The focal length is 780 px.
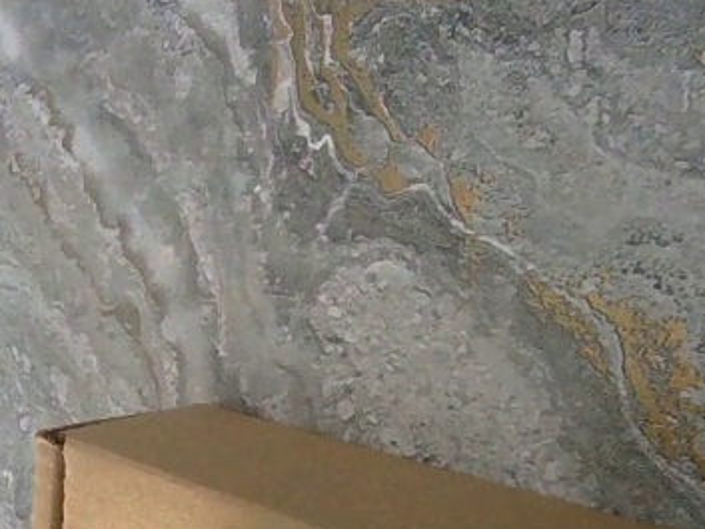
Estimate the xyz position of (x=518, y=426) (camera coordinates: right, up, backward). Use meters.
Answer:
(0.028, -0.027, -0.130)

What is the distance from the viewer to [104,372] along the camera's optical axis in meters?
0.192

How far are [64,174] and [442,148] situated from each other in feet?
0.358

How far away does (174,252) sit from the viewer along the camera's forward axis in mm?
177

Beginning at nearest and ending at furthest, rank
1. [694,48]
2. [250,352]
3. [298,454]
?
[694,48], [298,454], [250,352]

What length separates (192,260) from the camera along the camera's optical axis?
0.174 metres

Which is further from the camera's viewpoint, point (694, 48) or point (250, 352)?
point (250, 352)

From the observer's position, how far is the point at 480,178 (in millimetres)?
135

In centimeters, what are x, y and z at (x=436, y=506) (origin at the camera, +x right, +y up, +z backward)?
(1.3, -3.7, -11.7)

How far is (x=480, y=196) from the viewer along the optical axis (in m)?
0.135

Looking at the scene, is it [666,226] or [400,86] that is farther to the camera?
[400,86]

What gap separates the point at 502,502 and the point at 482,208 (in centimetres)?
4.9

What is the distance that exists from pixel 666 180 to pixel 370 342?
59mm

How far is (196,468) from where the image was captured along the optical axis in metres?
0.125

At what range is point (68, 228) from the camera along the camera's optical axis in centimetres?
20.0

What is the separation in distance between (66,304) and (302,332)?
78mm

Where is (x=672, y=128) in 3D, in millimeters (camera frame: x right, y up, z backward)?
(47, 20, -117)

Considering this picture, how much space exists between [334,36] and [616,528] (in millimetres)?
100

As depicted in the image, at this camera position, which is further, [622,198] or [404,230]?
[404,230]

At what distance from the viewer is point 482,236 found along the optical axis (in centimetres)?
13.4

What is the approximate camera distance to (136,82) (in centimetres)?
18.5

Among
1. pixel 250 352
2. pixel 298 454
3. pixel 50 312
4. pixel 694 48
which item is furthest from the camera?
pixel 50 312

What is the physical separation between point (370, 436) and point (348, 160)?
0.172ft
